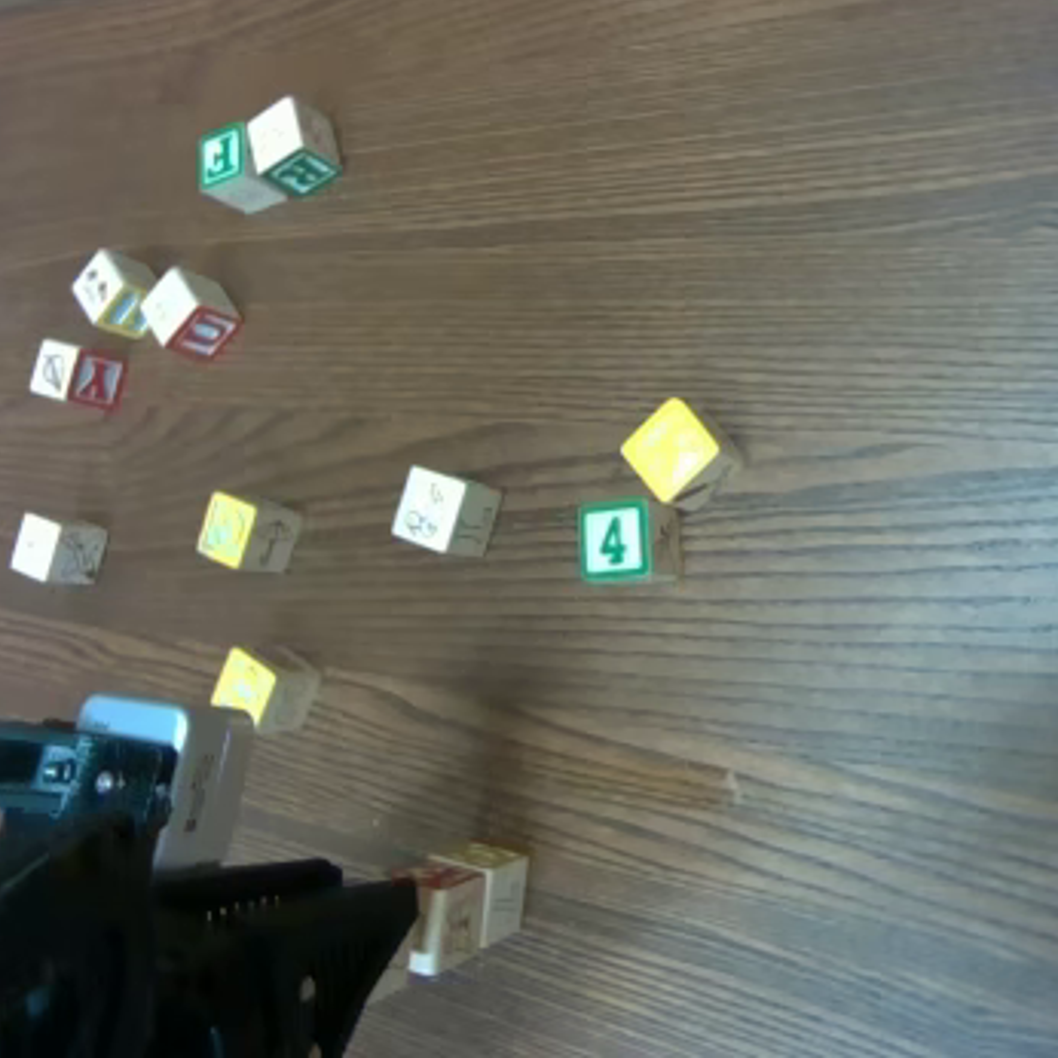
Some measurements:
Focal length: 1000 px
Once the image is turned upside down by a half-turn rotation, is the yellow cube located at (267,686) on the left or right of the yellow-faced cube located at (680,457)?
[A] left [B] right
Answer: B
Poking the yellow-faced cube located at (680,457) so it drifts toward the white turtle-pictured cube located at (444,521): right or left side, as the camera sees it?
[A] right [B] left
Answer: A
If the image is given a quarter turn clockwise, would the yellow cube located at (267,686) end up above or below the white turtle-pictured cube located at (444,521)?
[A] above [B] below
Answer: A
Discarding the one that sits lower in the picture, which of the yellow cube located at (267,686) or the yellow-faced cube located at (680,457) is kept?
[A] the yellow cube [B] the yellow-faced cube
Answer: B
